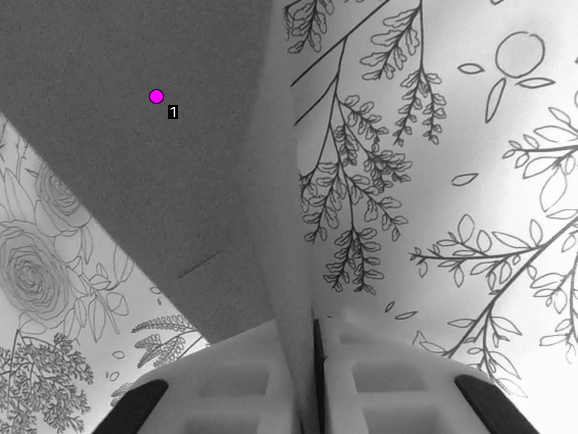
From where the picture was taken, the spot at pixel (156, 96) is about 98 mm away.
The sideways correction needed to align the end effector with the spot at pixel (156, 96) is 38 mm to the left.
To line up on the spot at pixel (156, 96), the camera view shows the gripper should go up.
